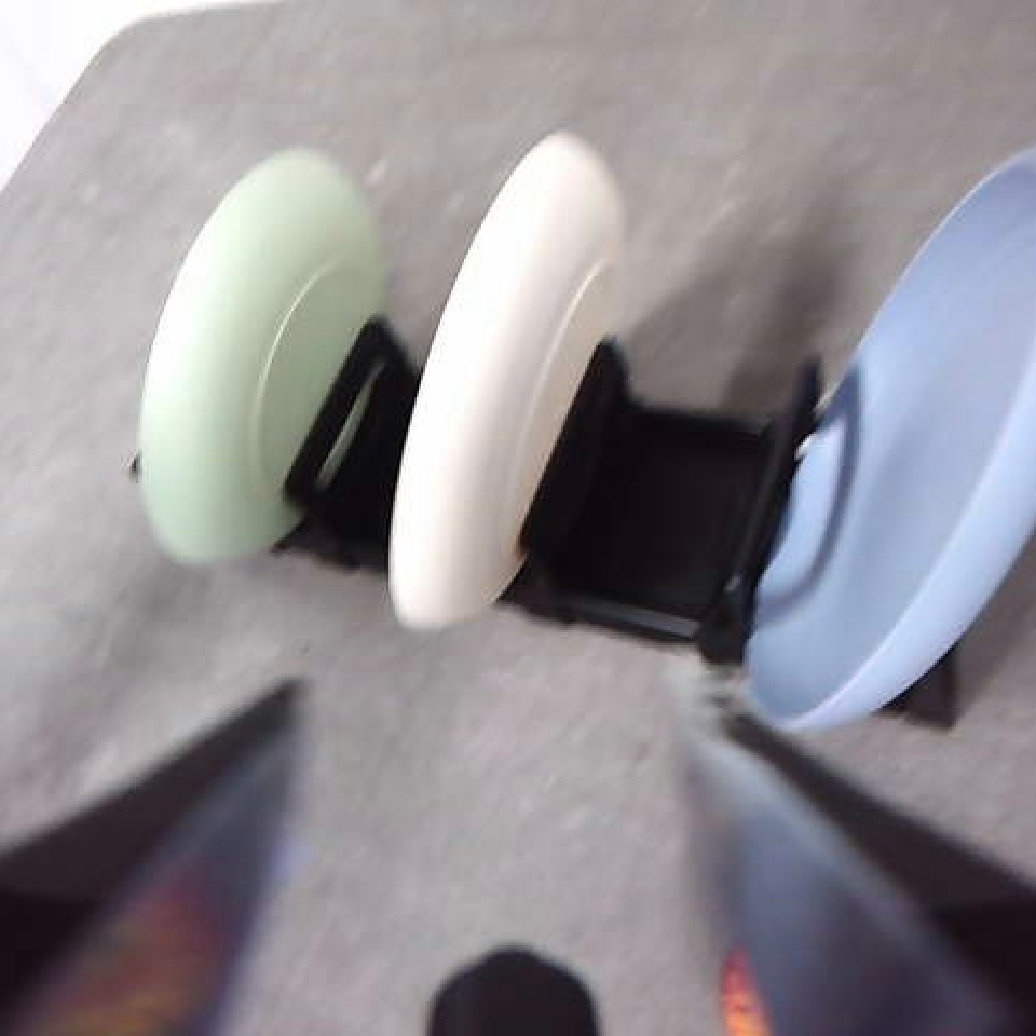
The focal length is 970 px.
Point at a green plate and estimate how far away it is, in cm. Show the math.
Location: (277, 290)
Opposite edges: (173, 556), (331, 164)
Apparent size = sqrt((331 - 173)^2 + (556 - 164)^2) = 423 px
True size: about 19.1 cm
Distance = focal length * true size / apparent size = 970 * 19.1 / 423 = 43.8 cm
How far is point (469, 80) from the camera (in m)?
0.69
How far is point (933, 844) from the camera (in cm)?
8.9
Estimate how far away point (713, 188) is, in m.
0.55
